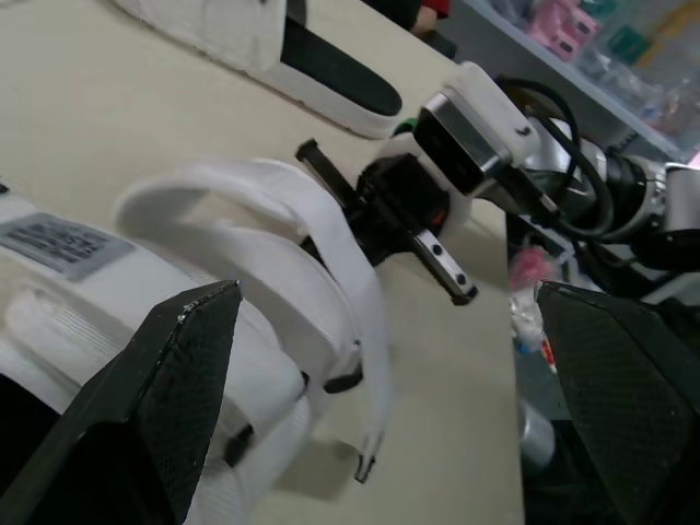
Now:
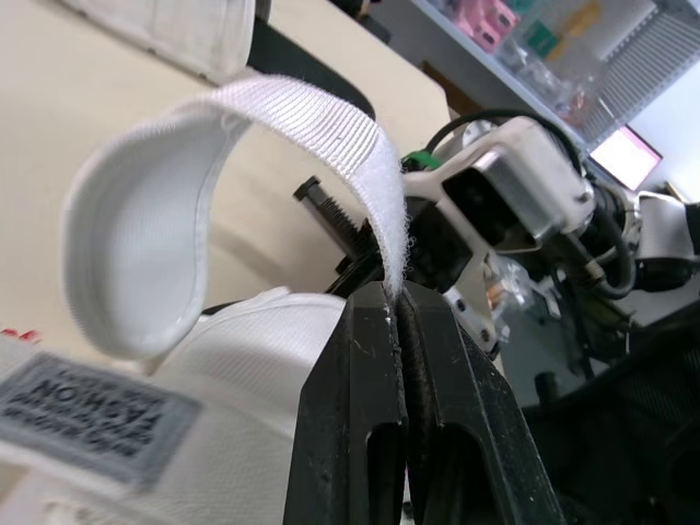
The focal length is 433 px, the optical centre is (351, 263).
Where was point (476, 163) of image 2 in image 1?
[426, 105]
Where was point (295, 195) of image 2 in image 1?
[297, 156]
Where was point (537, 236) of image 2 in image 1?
[483, 168]
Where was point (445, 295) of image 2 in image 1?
[418, 237]
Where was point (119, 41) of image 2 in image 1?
[177, 46]
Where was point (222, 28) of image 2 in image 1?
[258, 30]
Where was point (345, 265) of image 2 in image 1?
hidden
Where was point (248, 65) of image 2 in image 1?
[281, 61]
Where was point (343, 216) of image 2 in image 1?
[336, 173]
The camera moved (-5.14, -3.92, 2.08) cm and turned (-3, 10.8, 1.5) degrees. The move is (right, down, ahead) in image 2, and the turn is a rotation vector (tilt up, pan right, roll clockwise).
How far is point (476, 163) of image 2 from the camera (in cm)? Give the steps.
In image 1: (426, 105)
Lens distortion: small
Without the rotation = (426, 105) rotated by (3, -10.8, -1.5) degrees = (340, 80)
Parallax in x = 340 - 476 = -136 px
Pixels from centre = 340 - 351 = -11 px
Depth = (focal length * move right - pixels from centre * move ahead) / parallax = (433 * (-5.14) - (-11) * 2.08) / (-136) = (-2225.62 - (-22.88)) / (-136) = -2202.74 / (-136) = 16.2 cm
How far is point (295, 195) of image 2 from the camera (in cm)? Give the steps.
In image 1: (297, 156)
Lens distortion: small
Without the rotation = (297, 156) rotated by (3, -10.8, -1.5) degrees = (206, 129)
Parallax in x = 206 - 295 = -89 px
Pixels from centre = 206 - 351 = -145 px
Depth = (focal length * move right - pixels from centre * move ahead) / parallax = (433 * (-5.14) - (-145) * 2.08) / (-89) = (-2225.62 - (-301.6)) / (-89) = -1924.02 / (-89) = 21.6 cm
